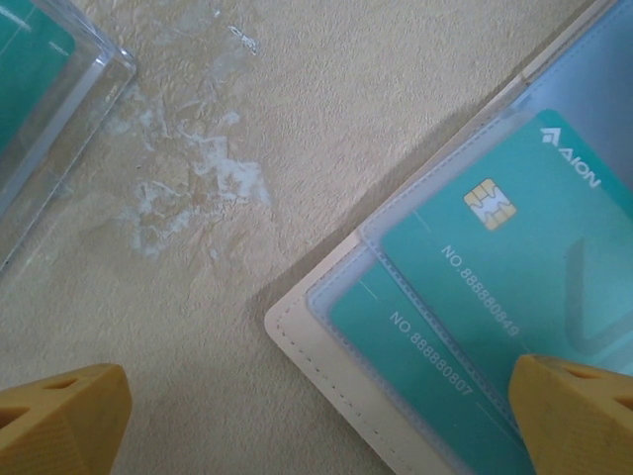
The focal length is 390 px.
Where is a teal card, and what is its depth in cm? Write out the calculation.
Location: (374, 317)
Edge pixels: (403, 409), (459, 364)
Size in the image = sqrt((459 - 403)**2 + (409 - 364)**2) = 72 px
Actual size ~ 1.9 cm
Distance = focal length * actual size / size in the image = 390 * 1.9 / 72 = 10.3 cm
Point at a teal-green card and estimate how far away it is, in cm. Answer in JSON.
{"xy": [36, 47], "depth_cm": 10.1}
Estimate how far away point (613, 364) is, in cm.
9.3
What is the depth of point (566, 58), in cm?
10.7
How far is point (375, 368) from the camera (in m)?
0.099
